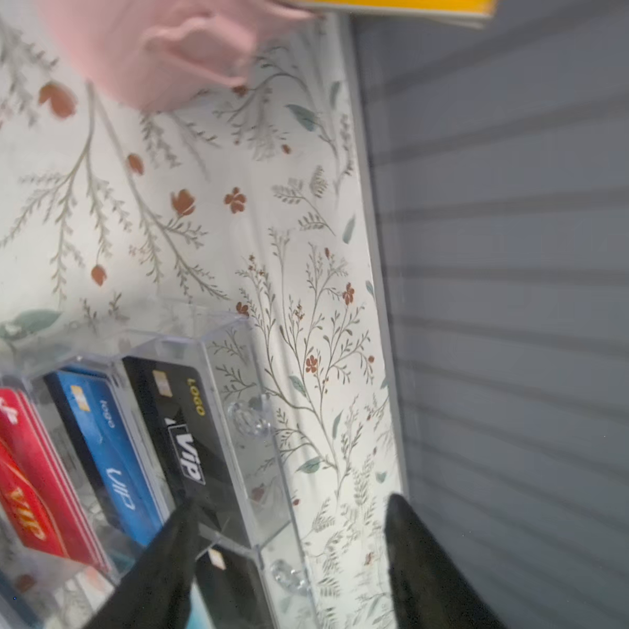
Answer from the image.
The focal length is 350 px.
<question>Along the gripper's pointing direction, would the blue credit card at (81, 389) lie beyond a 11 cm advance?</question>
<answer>no</answer>
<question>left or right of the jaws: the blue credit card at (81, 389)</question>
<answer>Going by the photo, left.</answer>
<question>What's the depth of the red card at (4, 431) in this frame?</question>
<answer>13.8 cm.</answer>
